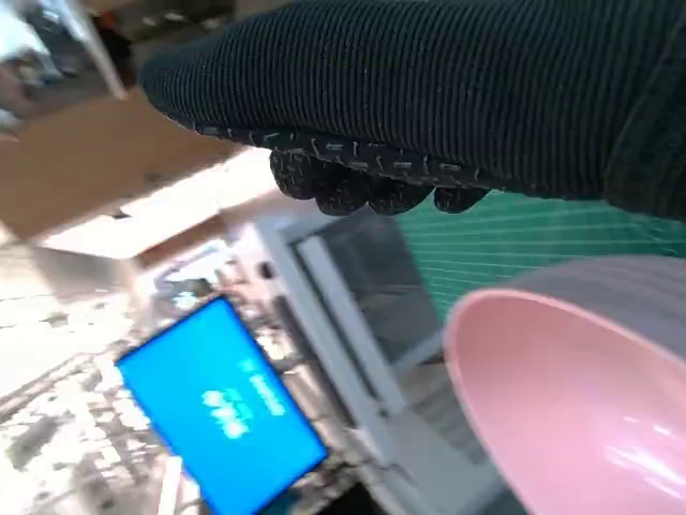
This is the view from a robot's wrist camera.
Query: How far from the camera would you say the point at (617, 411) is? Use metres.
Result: 0.206 m
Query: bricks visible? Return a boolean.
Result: false
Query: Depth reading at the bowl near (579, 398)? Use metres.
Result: 0.216 m
